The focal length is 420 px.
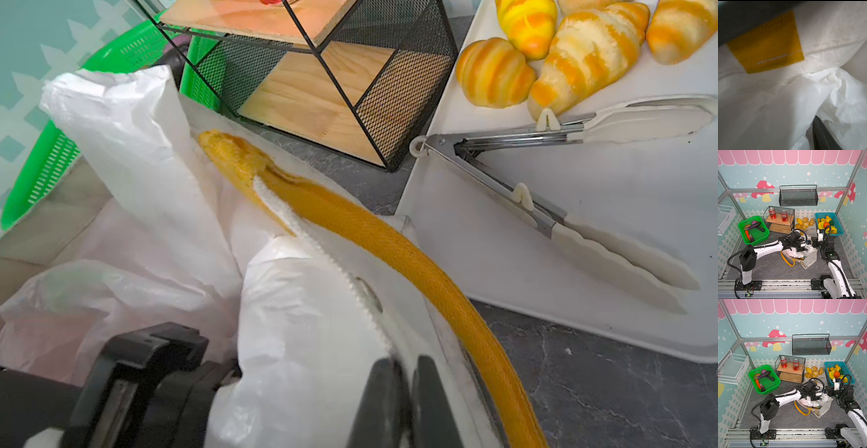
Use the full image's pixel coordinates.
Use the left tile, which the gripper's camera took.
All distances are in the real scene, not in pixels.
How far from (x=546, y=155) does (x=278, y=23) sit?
0.856 feet

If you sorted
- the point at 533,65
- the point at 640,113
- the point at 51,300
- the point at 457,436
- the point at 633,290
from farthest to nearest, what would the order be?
the point at 533,65, the point at 640,113, the point at 633,290, the point at 51,300, the point at 457,436

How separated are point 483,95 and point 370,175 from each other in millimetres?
143

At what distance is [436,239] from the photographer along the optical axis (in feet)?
1.227

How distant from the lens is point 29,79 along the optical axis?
72.8 cm

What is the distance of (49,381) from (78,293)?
0.101m

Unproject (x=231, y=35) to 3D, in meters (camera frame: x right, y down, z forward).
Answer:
(-0.123, -0.172, 0.404)

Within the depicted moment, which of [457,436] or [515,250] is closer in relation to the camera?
[457,436]

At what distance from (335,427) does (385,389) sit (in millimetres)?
26

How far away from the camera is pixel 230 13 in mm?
414

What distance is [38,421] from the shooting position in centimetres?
14.8

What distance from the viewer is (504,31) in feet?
1.438

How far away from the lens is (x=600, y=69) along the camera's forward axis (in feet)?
1.124

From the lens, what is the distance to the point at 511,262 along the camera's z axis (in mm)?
334

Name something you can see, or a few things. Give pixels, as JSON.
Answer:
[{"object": "white plastic bag", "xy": [141, 152]}]

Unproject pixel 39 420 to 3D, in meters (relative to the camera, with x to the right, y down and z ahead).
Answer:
(-0.092, 0.052, 0.148)

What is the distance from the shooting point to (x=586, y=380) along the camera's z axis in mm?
282

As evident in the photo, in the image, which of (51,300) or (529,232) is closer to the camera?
(51,300)
